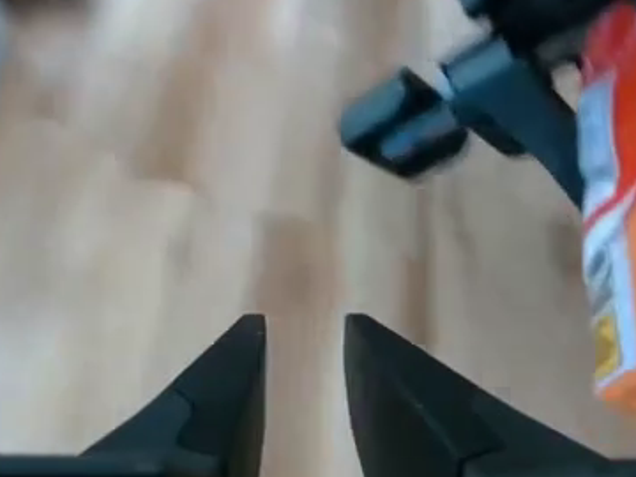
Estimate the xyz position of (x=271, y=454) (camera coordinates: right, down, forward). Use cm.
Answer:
(-2.0, 9.0, 23.6)

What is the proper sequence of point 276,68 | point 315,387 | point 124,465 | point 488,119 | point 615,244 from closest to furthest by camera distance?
point 124,465, point 615,244, point 488,119, point 315,387, point 276,68

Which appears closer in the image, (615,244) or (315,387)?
(615,244)

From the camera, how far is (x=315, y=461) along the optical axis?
235 millimetres

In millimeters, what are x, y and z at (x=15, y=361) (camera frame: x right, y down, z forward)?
(-144, 58, 258)

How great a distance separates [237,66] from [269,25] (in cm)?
4.3

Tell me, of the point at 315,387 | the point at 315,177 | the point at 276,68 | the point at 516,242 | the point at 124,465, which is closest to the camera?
the point at 124,465

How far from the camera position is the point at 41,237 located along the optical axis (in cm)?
29.5

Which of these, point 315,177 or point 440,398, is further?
point 315,177

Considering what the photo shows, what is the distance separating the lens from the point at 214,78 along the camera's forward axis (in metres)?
0.36

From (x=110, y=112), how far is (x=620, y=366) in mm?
306

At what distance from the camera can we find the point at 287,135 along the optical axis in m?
0.33

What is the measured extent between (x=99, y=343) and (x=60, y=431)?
1.68 inches

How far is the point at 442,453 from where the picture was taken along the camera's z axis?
6.5 centimetres

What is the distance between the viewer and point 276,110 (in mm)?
340

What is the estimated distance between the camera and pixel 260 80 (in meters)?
0.35

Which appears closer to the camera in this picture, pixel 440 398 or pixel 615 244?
pixel 440 398

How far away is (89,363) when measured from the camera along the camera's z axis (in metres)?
0.26

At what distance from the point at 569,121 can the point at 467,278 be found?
10.7 cm

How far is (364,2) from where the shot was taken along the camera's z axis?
0.39 m

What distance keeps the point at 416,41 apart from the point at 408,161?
0.15 metres

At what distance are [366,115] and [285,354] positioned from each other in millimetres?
112

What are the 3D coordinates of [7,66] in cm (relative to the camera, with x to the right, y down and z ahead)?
(-21.1, -11.7, 36.8)
